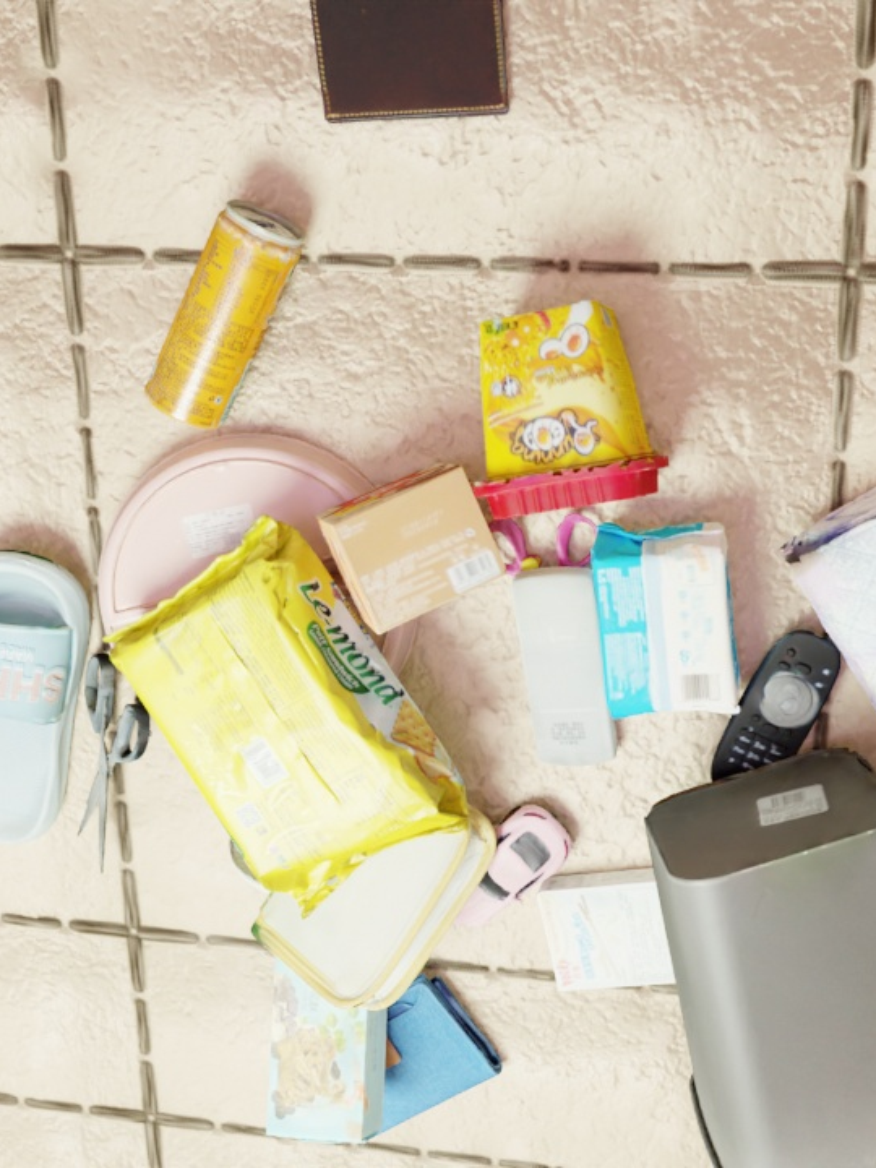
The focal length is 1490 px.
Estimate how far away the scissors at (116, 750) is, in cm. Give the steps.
Edge pixels: (108, 653), (101, 869)
True size parallel to the image plane ≈ 16.2 cm
Apparent size = √((108 − 101)² + (869 − 653)²) = 216 px
Depth = focal length × true size / apparent size = 1490 × 16.2 / 216 = 111.8 cm
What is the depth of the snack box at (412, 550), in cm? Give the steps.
Edge pixels: (341, 580), (485, 516)
True size parallel to the image plane ≈ 10.3 cm
Apparent size = √((485 − 341)² + (580 − 516)²) = 158 px
Depth = focal length × true size / apparent size = 1490 × 10.3 / 158 = 97.1 cm
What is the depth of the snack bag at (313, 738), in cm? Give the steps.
Edge pixels: (256, 521), (458, 827)
True size parallel to the image plane ≈ 24.5 cm
Apparent size = √((458 − 256)² + (827 − 521)²) = 367 px
Depth = focal length × true size / apparent size = 1490 × 24.5 / 367 = 99.5 cm
